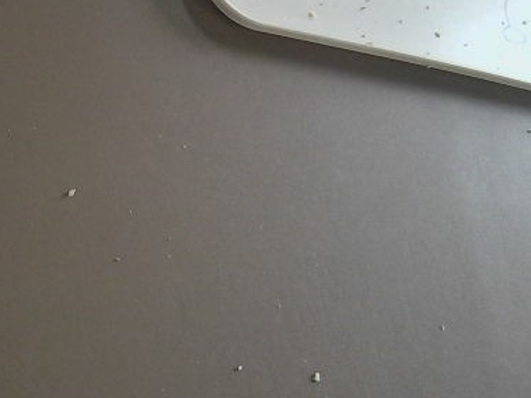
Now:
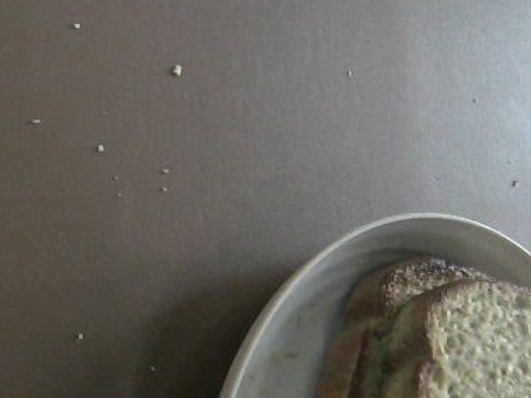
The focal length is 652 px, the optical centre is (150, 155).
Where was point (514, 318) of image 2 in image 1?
out of view
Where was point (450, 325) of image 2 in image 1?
out of view
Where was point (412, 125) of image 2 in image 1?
[499, 355]
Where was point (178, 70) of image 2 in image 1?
[317, 379]
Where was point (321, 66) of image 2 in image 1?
[420, 330]
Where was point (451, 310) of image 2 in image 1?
out of view
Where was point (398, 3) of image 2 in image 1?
[469, 246]
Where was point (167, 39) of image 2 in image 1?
[303, 354]
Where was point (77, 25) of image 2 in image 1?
[238, 369]
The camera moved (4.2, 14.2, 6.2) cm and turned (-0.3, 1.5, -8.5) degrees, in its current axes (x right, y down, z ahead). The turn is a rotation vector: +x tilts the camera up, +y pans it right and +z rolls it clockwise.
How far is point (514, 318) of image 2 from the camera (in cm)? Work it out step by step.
Same point in image 1: out of view, so can't triangulate
Estimated depth ~ 22.7 cm
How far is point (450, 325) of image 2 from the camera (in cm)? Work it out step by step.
Same point in image 1: out of view, so can't triangulate
Estimated depth ~ 21.5 cm
